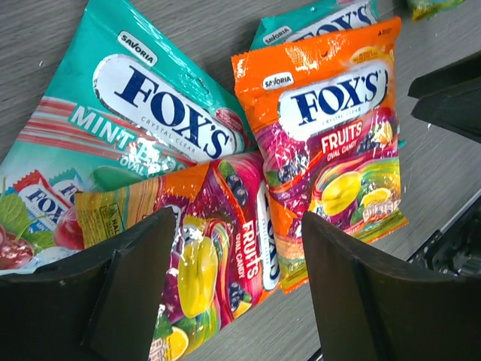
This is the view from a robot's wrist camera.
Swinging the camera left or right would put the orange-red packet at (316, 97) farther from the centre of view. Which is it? left
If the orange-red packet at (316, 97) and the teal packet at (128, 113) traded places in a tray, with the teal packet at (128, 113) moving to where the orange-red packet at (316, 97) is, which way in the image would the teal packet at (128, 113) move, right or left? right
